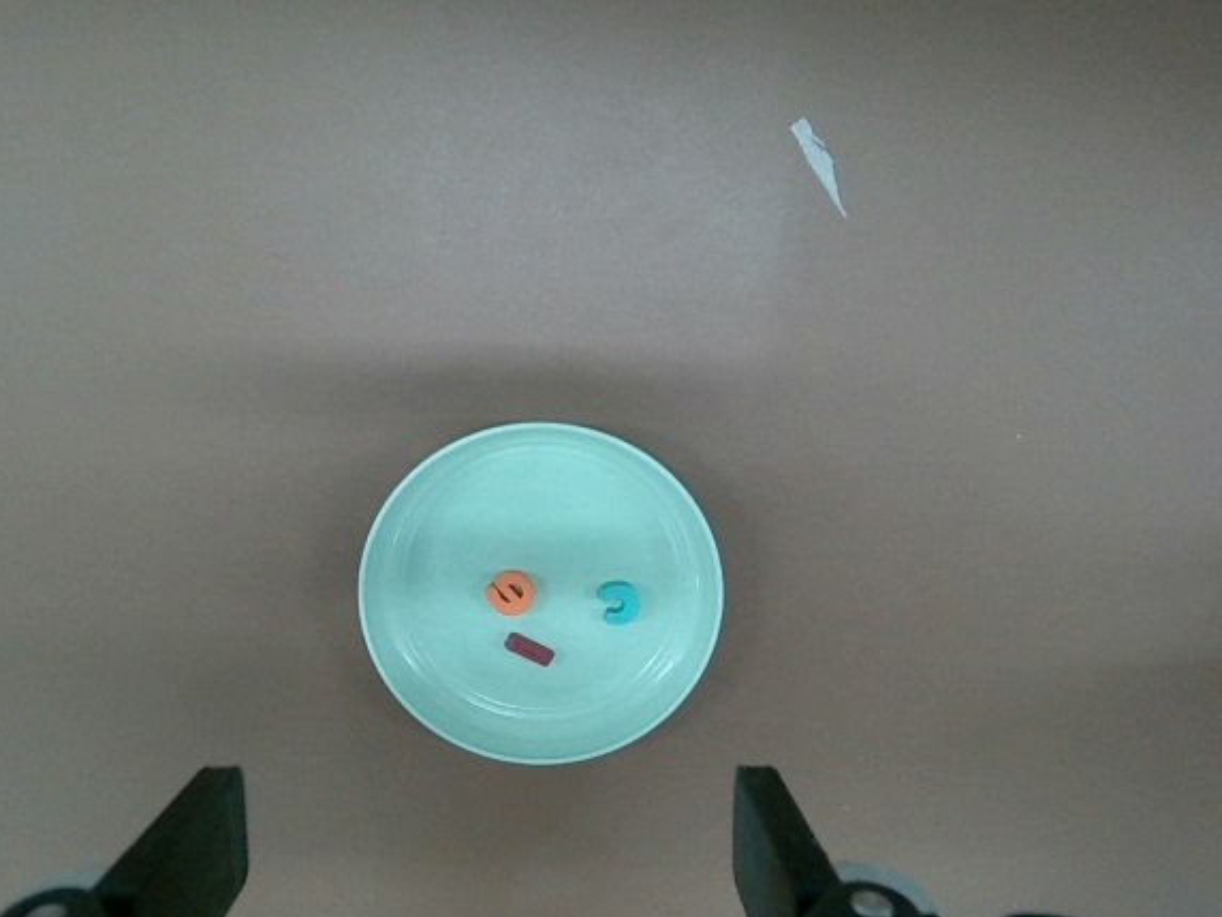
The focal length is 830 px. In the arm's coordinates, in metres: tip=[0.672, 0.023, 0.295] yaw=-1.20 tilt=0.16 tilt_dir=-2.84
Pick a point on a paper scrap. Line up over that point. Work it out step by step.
Paper scrap: pixel (810, 142)
Going straight down, the gripper lands at: (531, 451)
Error right in the picture ~ 0.146 m
Error up in the picture ~ 0.157 m
Picture right, in the arm's axes = (cos(yaw), sin(yaw)) = (cos(-1.20), sin(-1.20)) = (0.362, -0.932)
Picture up, in the arm's axes = (-sin(yaw), cos(yaw)) = (0.932, 0.362)
Move = error right * picture right + error up * picture up = 0.146 * (0.362, -0.932) + 0.157 * (0.932, 0.362) = (0.199, -0.079) m
New position = tip + move = (0.672, 0.023) + (0.199, -0.079) = (0.871, -0.056) m
Length of the move = sqrt(0.199**2 + (-0.079)**2) = 0.214 m
Lined up already (within 0.02 m)? 0.214 >= 0.02, so no
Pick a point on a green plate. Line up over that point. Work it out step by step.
Green plate: pixel (554, 685)
Going straight down, the gripper lands at: (531, 451)
Error right in the picture ~ 0.010 m
Error up in the picture ~ -0.141 m
Picture right, in the arm's axes = (cos(yaw), sin(yaw)) = (cos(-1.20), sin(-1.20)) = (0.362, -0.932)
Picture up, in the arm's axes = (-sin(yaw), cos(yaw)) = (0.932, 0.362)
Move = error right * picture right + error up * picture up = 0.010 * (0.362, -0.932) + (-0.141) * (0.932, 0.362) = (-0.128, -0.060) m
New position = tip + move = (0.672, 0.023) + (-0.128, -0.060) = (0.544, -0.037) m
Length of the move = sqrt((-0.128)**2 + (-0.060)**2) = 0.141 m
Lined up already (within 0.02 m)? 0.141 >= 0.02, so no
